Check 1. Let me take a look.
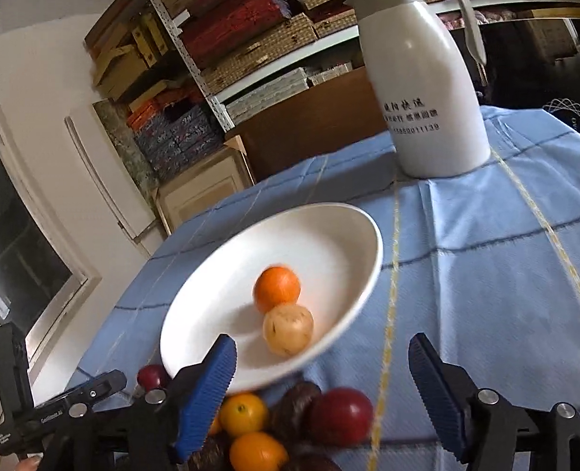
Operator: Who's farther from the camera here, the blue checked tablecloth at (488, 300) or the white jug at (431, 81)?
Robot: The white jug
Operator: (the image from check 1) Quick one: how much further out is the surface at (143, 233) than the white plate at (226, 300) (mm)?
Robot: 1190 mm
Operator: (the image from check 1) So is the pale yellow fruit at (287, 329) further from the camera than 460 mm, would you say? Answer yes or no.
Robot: No
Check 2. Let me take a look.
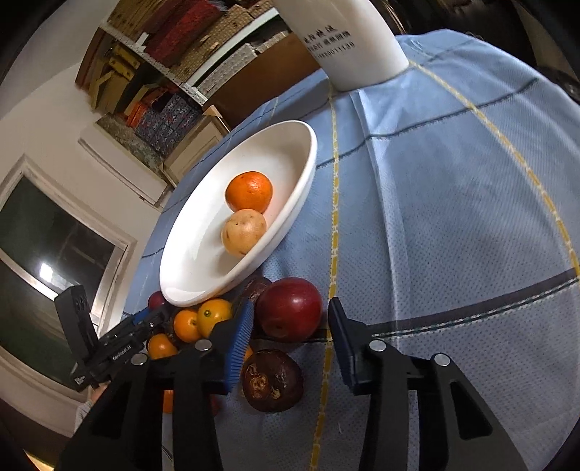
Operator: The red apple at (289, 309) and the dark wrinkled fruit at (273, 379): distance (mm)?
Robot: 43 mm
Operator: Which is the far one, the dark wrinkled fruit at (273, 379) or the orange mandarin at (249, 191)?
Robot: The orange mandarin
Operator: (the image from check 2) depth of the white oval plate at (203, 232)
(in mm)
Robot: 305 mm
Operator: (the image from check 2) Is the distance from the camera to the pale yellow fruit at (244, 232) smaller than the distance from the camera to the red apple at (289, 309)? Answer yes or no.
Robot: No
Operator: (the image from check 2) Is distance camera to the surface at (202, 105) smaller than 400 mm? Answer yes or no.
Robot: No
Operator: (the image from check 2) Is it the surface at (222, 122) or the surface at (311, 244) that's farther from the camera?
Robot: The surface at (222, 122)
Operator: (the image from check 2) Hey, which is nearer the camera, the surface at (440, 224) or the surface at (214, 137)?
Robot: The surface at (440, 224)
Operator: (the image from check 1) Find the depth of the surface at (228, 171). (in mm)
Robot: 1335 mm
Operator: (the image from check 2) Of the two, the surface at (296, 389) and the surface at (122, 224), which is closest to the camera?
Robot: The surface at (296, 389)
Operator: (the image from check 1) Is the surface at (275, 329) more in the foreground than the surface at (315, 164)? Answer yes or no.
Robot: Yes
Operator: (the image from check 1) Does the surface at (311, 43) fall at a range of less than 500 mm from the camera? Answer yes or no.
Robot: No
